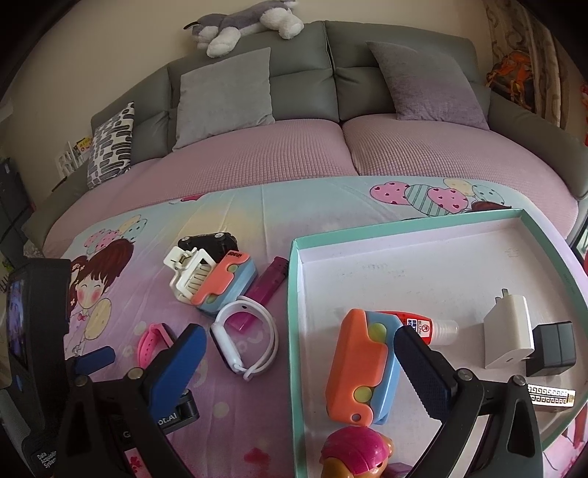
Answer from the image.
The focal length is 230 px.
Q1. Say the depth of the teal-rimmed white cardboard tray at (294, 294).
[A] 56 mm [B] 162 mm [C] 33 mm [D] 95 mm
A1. B

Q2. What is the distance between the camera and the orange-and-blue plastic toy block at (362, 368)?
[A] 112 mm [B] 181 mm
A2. A

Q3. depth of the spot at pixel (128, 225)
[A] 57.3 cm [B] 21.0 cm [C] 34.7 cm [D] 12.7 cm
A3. C

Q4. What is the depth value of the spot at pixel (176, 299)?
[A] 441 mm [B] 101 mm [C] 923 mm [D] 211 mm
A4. D

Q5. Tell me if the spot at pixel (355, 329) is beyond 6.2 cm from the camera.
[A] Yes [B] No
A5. A

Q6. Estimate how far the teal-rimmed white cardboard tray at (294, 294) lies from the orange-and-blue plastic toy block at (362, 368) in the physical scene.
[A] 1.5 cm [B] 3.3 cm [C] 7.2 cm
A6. C

